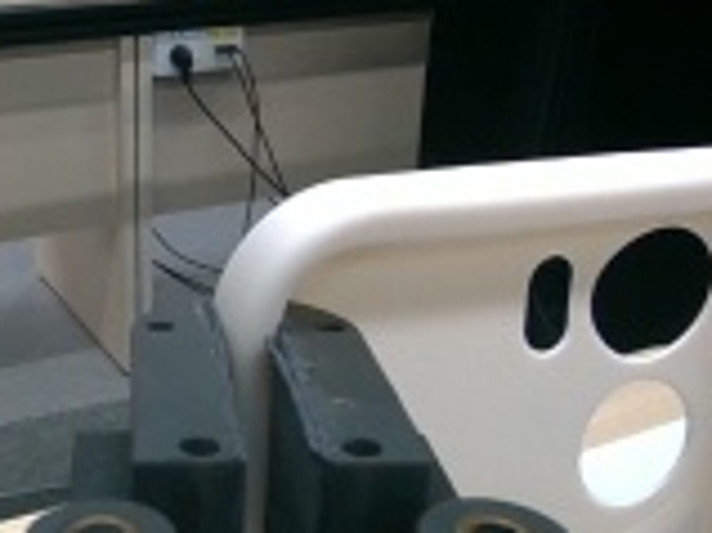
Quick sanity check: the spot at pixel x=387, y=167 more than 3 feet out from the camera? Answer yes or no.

Yes

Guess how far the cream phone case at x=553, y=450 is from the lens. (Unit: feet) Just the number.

0.6

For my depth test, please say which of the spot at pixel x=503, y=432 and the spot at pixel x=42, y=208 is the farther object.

spot at pixel x=42, y=208

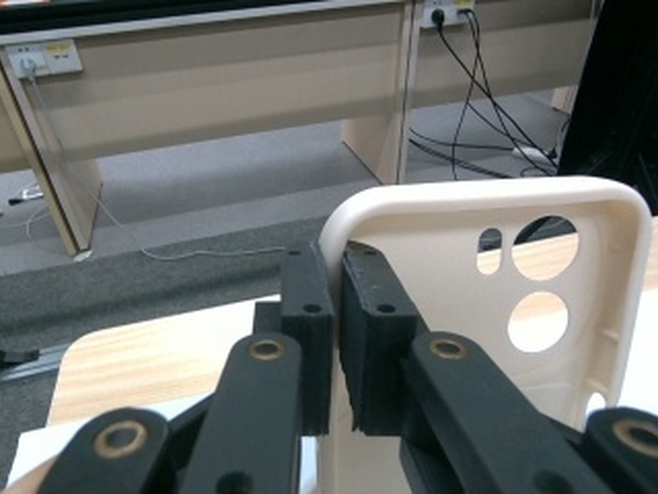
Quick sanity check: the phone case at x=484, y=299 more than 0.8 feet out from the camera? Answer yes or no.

No

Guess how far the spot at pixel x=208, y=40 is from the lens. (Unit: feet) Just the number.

4.3

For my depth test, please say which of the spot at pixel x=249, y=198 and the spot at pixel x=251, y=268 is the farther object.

spot at pixel x=249, y=198

